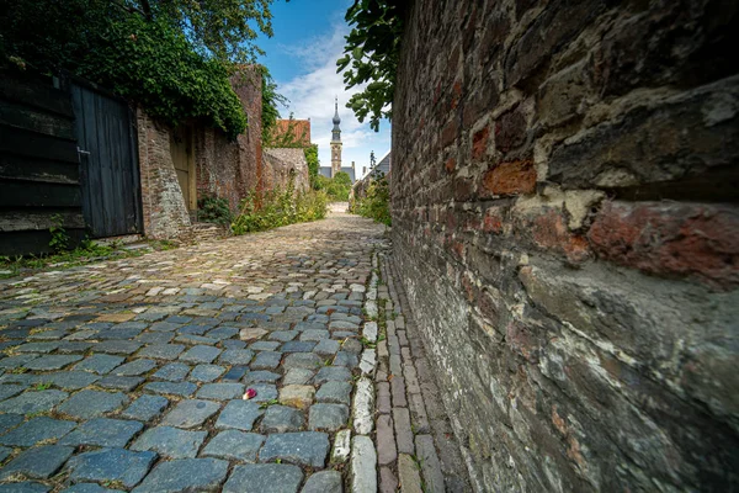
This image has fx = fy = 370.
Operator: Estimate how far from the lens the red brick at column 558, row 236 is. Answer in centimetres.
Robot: It's about 50.1 centimetres away.
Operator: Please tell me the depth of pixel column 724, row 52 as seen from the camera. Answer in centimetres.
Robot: Approximately 43.0 centimetres.
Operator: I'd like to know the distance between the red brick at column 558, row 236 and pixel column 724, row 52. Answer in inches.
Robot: Somewhere around 10.7 inches.
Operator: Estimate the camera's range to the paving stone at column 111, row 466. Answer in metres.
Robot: I'd say 0.613 metres.
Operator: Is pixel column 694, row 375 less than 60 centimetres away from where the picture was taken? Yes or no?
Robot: Yes
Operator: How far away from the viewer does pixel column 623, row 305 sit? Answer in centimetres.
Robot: It's roughly 46.1 centimetres from the lens.
